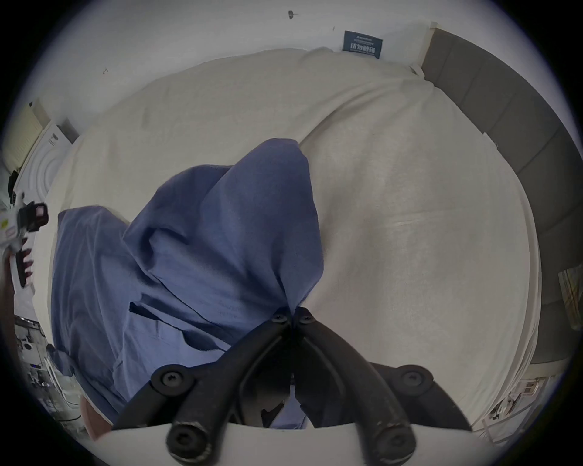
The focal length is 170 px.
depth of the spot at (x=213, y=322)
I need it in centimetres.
About 11.1 cm from the camera.

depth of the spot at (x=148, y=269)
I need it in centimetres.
About 11.4 cm from the camera.

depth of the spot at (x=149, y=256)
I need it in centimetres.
About 11.7 cm from the camera.

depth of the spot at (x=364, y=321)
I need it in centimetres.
About 11.5 cm from the camera.

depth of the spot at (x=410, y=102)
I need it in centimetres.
About 21.9 cm from the camera.

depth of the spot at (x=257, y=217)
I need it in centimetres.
About 11.2 cm from the camera.

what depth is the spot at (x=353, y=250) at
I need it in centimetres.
About 13.2 cm from the camera.

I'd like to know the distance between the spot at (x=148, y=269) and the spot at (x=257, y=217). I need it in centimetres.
roughly 10.9 cm

